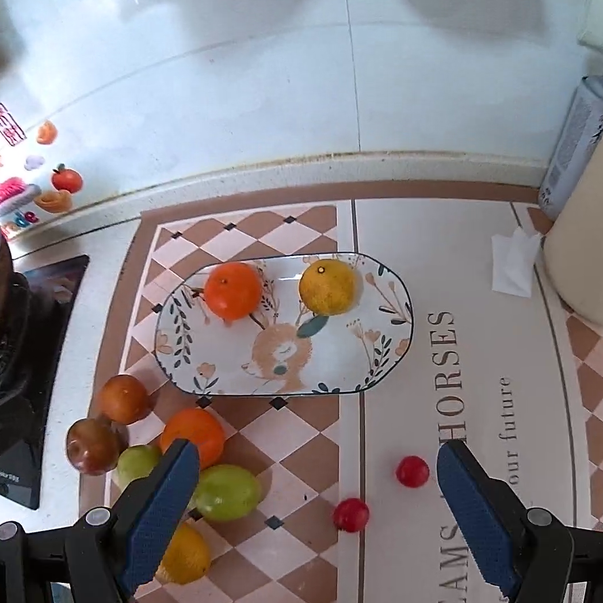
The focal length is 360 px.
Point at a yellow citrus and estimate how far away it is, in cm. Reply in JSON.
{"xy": [327, 287], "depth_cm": 33.7}
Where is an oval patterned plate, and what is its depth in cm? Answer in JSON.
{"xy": [366, 355], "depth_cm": 35.9}
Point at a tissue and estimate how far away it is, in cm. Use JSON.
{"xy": [512, 260], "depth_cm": 36.4}
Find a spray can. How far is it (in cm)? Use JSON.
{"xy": [581, 142], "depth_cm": 27.8}
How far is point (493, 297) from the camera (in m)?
0.37
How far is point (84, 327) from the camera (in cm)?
43.9
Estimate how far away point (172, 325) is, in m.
0.39
